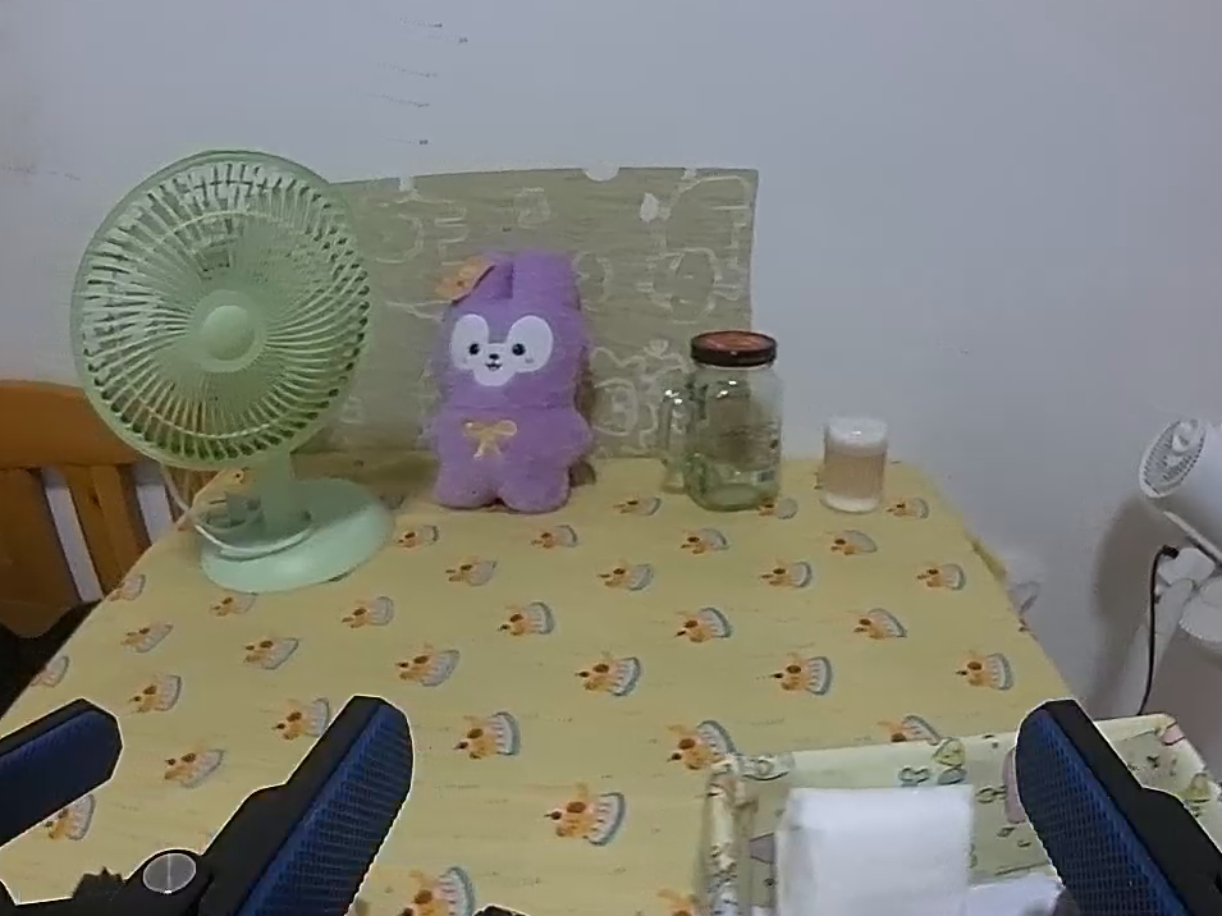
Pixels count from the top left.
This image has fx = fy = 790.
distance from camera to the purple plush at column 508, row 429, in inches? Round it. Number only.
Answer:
25
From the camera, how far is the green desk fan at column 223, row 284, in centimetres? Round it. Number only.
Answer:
40
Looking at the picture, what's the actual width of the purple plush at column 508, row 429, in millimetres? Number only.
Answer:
119
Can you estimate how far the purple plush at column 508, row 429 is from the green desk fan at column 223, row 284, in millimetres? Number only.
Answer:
271
